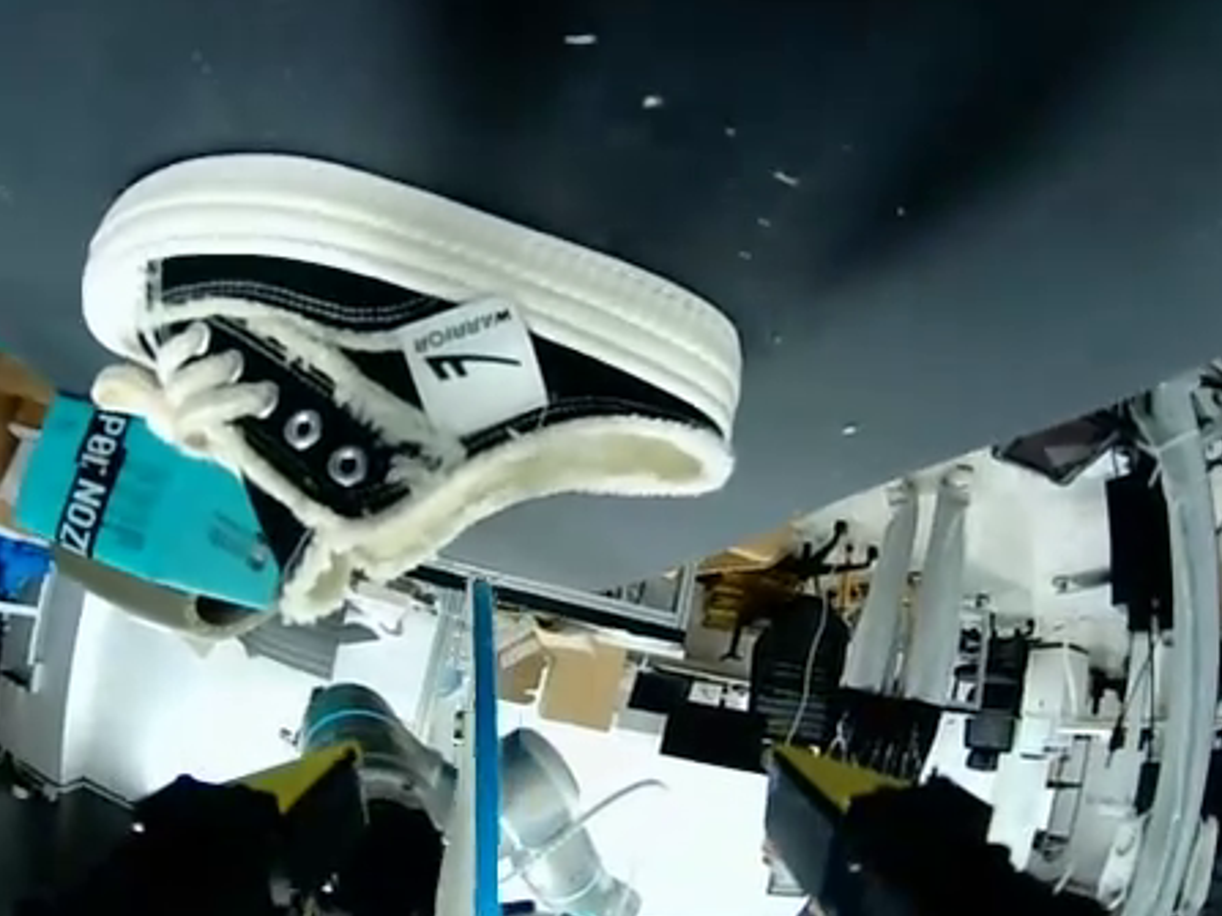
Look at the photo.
| required jaw opening for the small printed tag at <474, 359> | 3.4 centimeters |
